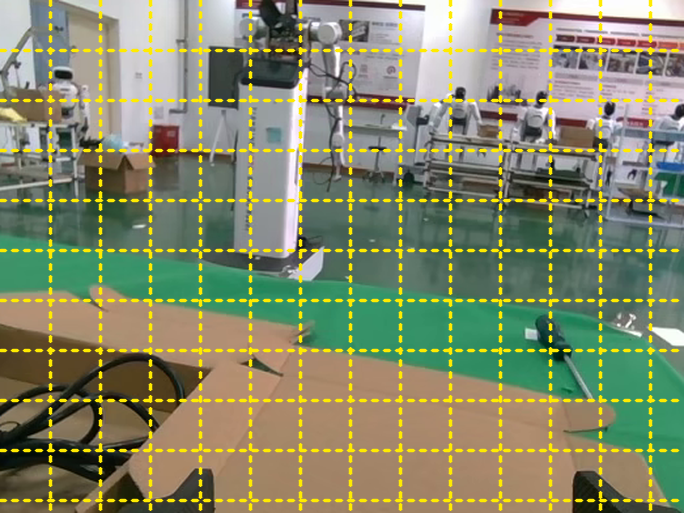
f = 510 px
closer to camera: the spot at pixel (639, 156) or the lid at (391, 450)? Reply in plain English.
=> That's the lid at (391, 450).
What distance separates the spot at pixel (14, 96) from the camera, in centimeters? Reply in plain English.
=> It's 458 cm away.
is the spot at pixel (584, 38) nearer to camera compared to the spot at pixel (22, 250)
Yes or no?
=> No
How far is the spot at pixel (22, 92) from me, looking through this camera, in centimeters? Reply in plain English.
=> Close to 458 cm.
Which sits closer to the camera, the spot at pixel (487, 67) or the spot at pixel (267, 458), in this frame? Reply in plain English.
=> The nearer one is the spot at pixel (267, 458).
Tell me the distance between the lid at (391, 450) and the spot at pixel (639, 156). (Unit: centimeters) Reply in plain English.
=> That's roughly 631 cm.
